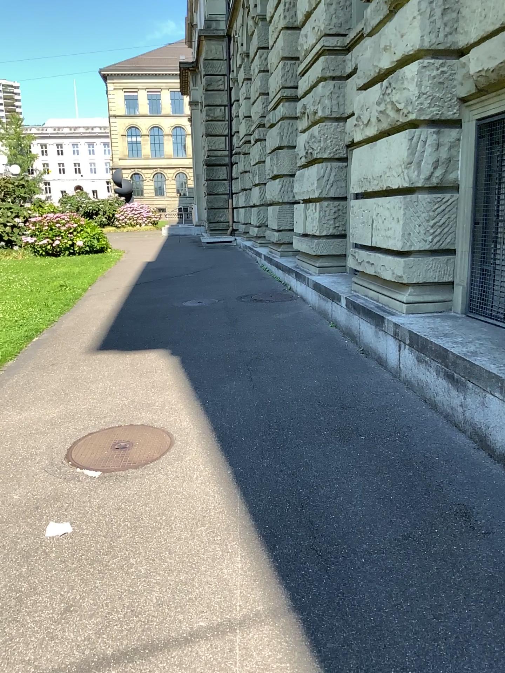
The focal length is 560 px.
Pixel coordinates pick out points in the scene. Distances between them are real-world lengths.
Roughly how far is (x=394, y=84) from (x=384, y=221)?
1.11m

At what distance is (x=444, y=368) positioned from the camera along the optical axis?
3.73 metres

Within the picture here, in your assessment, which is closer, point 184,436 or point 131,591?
point 131,591

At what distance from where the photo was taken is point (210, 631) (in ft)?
6.63

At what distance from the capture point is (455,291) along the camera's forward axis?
15.3 feet

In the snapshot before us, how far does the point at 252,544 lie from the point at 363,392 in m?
2.05

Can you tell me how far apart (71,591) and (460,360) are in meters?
2.55

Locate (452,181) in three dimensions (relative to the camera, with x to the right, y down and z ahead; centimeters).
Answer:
(162, -119, 450)

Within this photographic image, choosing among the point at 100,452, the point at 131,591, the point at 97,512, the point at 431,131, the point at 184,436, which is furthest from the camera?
the point at 431,131

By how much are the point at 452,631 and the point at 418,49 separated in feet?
13.7

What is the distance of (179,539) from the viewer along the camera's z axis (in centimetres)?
257

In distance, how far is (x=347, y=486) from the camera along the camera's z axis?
2934 mm

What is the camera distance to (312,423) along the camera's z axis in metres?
3.78

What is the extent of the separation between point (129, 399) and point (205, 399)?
638 mm

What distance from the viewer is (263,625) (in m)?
2.03

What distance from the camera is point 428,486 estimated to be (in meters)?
2.88

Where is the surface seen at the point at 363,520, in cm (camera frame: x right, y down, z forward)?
(52, 90, 262)

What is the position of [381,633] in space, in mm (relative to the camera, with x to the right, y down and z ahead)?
(452, 1058, 1947)

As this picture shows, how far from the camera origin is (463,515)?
2.62 m

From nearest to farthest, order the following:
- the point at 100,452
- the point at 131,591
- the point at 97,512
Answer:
the point at 131,591, the point at 97,512, the point at 100,452

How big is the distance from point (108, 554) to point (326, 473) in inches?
48.4
